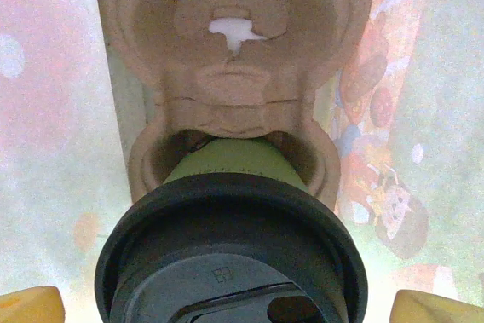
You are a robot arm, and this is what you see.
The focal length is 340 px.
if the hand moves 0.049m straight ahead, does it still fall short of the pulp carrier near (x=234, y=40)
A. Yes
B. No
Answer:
A
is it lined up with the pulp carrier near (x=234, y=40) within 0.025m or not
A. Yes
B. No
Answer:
B
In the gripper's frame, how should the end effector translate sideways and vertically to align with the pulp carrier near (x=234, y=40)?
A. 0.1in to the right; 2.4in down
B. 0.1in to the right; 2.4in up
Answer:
B
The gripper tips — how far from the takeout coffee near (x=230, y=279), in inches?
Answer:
0.4in
